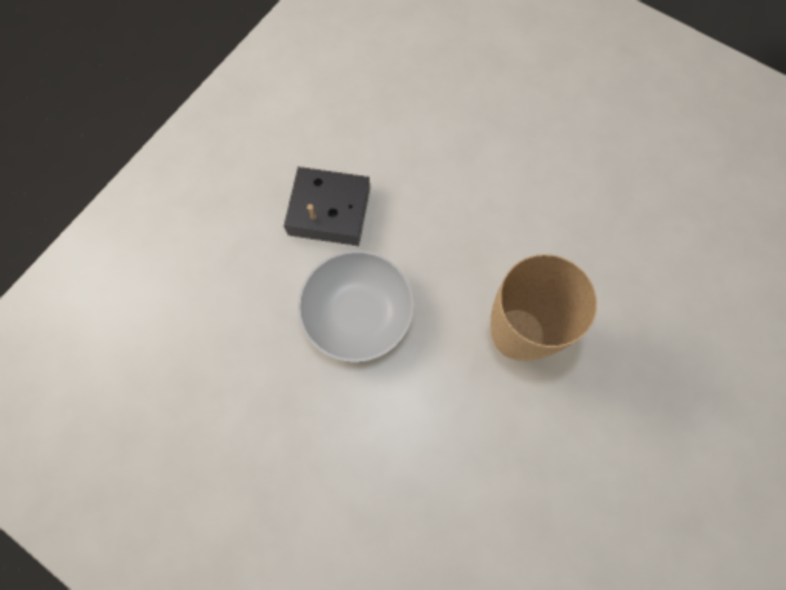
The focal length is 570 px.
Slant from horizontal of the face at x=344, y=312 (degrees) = 0
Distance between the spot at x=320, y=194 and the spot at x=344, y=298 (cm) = 13.9
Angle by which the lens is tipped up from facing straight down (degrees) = 17
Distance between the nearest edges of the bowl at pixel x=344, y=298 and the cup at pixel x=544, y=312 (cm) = 9.1
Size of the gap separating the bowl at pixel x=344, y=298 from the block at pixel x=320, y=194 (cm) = 2.1
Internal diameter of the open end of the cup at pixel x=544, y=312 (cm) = 9.3
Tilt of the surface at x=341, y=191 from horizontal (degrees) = 0
